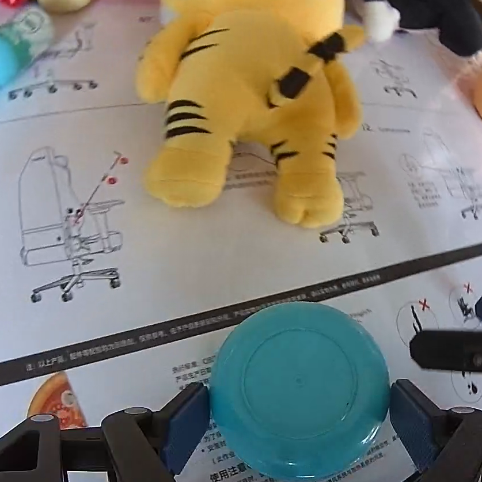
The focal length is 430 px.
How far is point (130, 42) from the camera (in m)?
0.225
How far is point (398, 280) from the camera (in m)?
0.244
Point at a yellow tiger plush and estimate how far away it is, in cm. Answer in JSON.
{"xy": [256, 69], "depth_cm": 18.0}
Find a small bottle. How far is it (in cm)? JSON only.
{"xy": [4, 53], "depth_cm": 15.6}
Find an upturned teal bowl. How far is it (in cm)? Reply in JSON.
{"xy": [300, 387], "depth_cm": 13.7}
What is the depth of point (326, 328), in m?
0.148
